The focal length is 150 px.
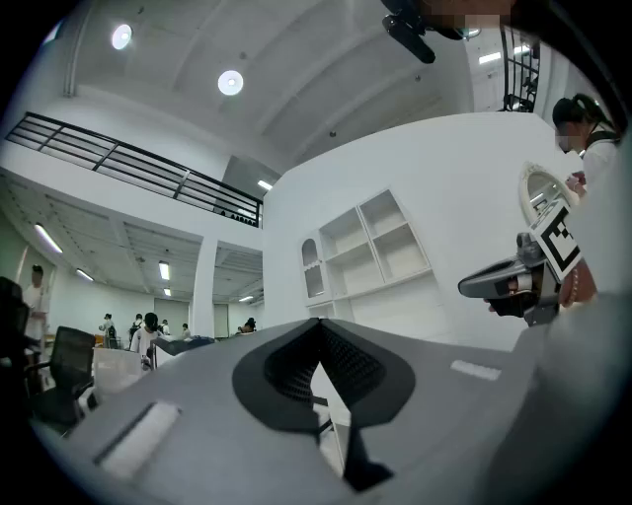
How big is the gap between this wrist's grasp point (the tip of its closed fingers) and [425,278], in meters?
1.066

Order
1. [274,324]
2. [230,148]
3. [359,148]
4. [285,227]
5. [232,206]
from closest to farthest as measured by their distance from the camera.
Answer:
[359,148] → [274,324] → [285,227] → [232,206] → [230,148]

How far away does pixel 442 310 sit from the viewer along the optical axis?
0.755 metres

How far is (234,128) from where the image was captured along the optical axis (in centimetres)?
285.8

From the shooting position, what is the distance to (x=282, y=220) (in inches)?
86.08

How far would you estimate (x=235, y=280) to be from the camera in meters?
4.044

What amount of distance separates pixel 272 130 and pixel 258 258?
11.616 ft

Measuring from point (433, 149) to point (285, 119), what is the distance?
3943 millimetres

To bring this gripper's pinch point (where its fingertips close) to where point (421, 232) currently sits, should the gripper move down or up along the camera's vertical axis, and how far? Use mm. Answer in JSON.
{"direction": "up", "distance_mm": 182}

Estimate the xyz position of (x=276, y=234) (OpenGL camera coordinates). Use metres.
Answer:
(-0.650, 0.243, -2.244)

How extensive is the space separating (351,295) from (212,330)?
163.4 cm

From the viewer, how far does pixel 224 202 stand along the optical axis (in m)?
2.349

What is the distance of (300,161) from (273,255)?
357.2cm

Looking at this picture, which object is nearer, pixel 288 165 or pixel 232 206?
pixel 232 206

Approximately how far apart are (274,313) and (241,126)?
179.67 inches

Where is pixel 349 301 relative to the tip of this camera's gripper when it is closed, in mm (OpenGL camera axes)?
(253, -382, -1094)

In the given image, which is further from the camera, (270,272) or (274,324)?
(270,272)

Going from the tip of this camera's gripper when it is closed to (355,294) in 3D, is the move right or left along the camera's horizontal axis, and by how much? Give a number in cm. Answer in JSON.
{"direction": "right", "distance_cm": 24.7}

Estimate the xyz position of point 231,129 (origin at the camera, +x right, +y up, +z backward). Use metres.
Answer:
(-2.151, 2.999, -2.792)

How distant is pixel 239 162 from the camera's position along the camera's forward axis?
3.193 m

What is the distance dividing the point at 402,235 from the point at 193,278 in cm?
462.8

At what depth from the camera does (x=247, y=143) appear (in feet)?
10.153

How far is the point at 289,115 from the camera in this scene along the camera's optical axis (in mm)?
3140

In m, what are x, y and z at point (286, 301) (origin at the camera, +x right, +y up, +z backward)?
(-0.382, -0.631, -1.744)

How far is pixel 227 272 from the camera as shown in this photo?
342.6 centimetres

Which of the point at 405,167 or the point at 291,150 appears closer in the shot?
the point at 405,167

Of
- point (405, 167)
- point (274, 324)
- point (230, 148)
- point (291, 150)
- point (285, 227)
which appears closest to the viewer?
point (405, 167)
